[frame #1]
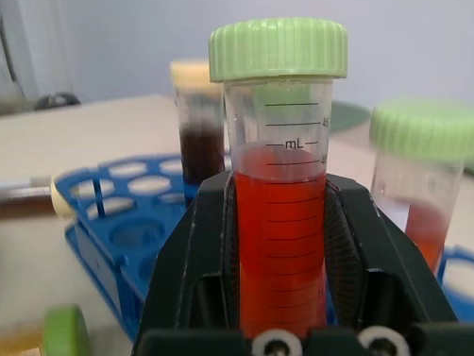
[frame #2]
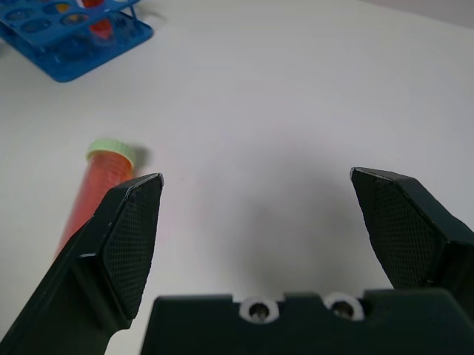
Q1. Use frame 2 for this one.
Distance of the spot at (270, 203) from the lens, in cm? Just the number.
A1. 20.9

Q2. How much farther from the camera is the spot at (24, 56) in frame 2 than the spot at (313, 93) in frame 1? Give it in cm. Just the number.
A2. 24.5

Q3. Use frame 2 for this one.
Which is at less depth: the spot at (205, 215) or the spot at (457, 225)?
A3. spot at (457, 225)

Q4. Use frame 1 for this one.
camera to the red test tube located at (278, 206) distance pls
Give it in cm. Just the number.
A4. 9.1

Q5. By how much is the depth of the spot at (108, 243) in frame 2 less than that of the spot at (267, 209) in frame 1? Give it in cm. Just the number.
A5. 2.9

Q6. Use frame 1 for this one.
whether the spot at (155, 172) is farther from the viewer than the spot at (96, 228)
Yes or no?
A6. Yes.

